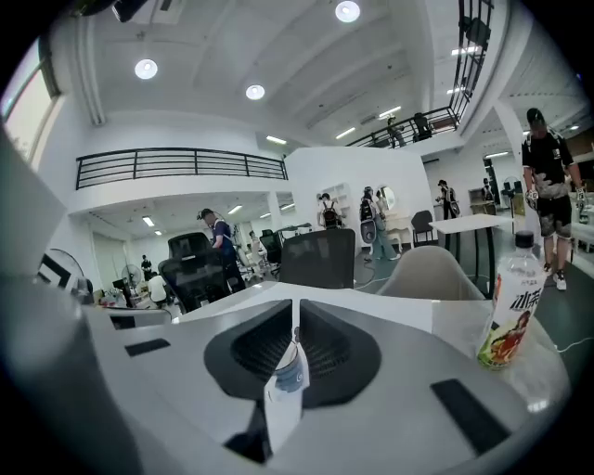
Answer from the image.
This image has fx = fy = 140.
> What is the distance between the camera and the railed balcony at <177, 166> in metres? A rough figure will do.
It's 2.5m away.
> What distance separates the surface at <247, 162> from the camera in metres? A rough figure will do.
The surface at <247, 162> sits about 3.9m away.
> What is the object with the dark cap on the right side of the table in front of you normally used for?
It is a bottle, normally used for holding a drink.
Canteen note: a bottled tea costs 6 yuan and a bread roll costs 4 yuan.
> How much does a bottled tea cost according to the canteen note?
A bottled tea costs 6 yuan.
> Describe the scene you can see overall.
You are looking across a large, bright indoor workspace with white walls, a high ceiling and a railed upper level. Several people are standing or working around the room among desks and chairs. A pale table with a drink bottle on it is close in front of you.
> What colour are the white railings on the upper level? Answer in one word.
Black
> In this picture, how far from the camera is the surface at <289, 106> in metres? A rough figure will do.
Its depth is about 4.5m.
